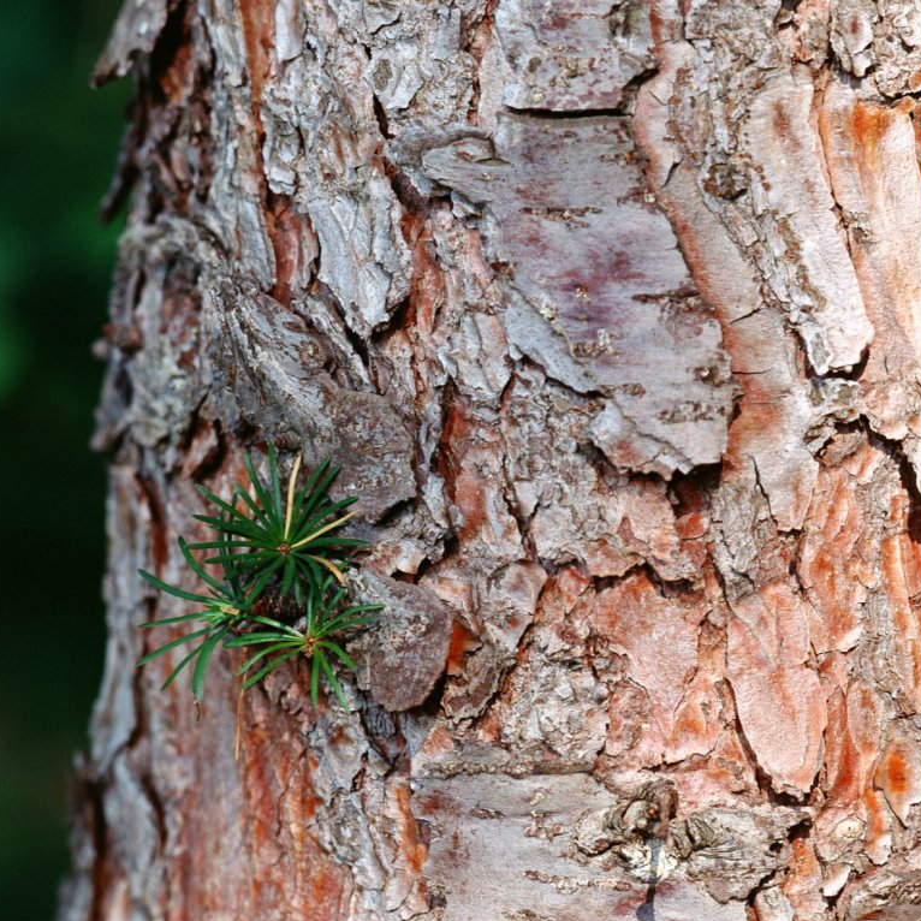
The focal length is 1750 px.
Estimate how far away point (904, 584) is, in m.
0.45
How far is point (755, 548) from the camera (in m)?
0.44
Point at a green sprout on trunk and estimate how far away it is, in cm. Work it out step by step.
Position in the image: (269, 581)
Edges: (200, 701), (326, 461)
Span in the image = sqrt((326 - 200)^2 + (701 - 461)^2) = 271 px
True span: about 7.0 cm
Depth = focal length * true span / span in the image = 1750 * 7.0 / 271 = 45.2 cm
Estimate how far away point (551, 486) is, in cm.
43.9
